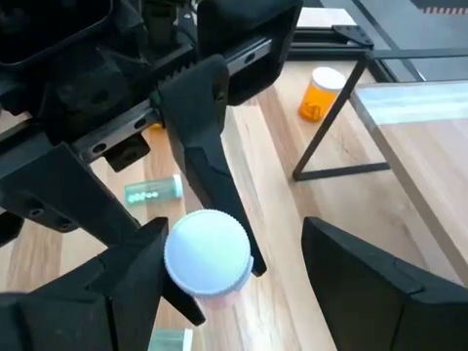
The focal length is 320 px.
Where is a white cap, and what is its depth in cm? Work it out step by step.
Location: (208, 261)
Edge pixels: (208, 210), (208, 296)
Span in the image = 296 − 210 = 86 px
True span ≈ 2.6 cm
Distance = focal length × true span ÷ span in the image = 320 × 2.6 ÷ 86 = 9.7 cm
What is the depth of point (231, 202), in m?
0.115
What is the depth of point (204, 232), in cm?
9.8
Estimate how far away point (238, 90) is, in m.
0.166
